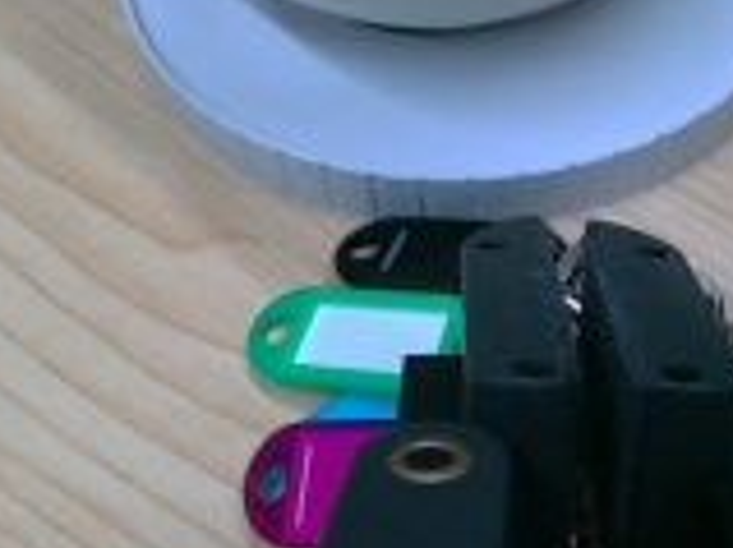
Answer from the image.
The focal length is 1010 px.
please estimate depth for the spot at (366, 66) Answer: approximately 8.7 in
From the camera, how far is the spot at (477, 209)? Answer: approximately 8.1 in
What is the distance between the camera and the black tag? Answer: approximately 8.0 in
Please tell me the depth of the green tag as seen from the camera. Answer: approximately 7.2 in
